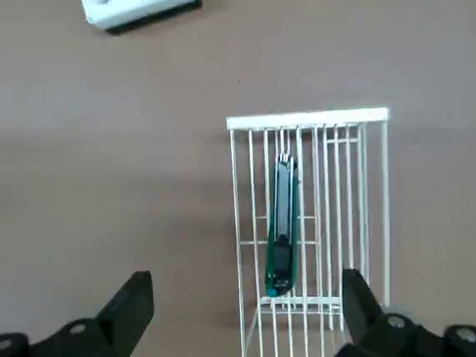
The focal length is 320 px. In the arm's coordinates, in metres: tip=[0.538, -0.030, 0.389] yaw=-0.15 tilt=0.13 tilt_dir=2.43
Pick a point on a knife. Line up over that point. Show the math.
Knife: at (283, 223)
Spot straight below the gripper: (283, 194)
Error right in the image ≈ 0.000 m
Error up in the image ≈ -0.034 m
Image right, in the arm's axes = (cos(yaw), sin(yaw)) = (cos(-0.15), sin(-0.15)) = (0.989, -0.149)
Image up, in the arm's axes = (-sin(yaw), cos(yaw)) = (0.149, 0.989)
Move = error right * image right + error up * image up = 0.000 * (0.989, -0.149) + (-0.034) * (0.149, 0.989) = (-0.005, -0.034) m
Target = tip + move = (0.538, -0.030) + (-0.005, -0.034) = (0.533, -0.064) m
Distance to move = sqrt((-0.005)^2 + (-0.034)^2) = 0.034 m
Lined up before the move (within 0.02 m)? 0.034 >= 0.02, so no
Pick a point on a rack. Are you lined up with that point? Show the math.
Rack: at (308, 118)
Spot straight below the gripper: (283, 194)
Error right in the image ≈ 0.030 m
Error up in the image ≈ 0.089 m
Image right, in the arm's axes = (cos(yaw), sin(yaw)) = (cos(-0.15), sin(-0.15)) = (0.989, -0.149)
Image up, in the arm's axes = (-sin(yaw), cos(yaw)) = (0.149, 0.989)
Move = error right * image right + error up * image up = 0.030 * (0.989, -0.149) + 0.089 * (0.149, 0.989) = (0.043, 0.084) m
Target = tip + move = (0.538, -0.030) + (0.043, 0.084) = (0.581, 0.054) m
Distance to move = sqrt(0.043^2 + 0.084^2) = 0.094 m
Lined up (within 0.02 m)? 0.094 >= 0.02, so no
